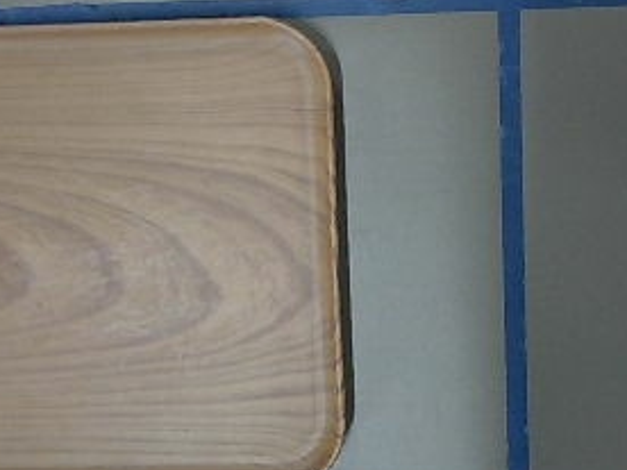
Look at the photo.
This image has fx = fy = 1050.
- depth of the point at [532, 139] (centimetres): 47.8
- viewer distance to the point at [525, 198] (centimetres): 48.4
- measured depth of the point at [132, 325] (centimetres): 51.4
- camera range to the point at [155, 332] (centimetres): 51.3
